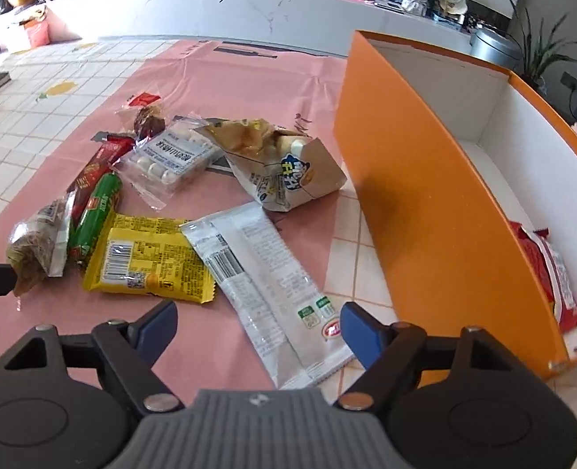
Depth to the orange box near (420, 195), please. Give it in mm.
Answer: 186mm.
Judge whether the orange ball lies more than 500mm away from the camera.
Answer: I can't see the orange ball here.
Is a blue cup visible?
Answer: No.
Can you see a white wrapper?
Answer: Yes.
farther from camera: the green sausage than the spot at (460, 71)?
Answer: No.
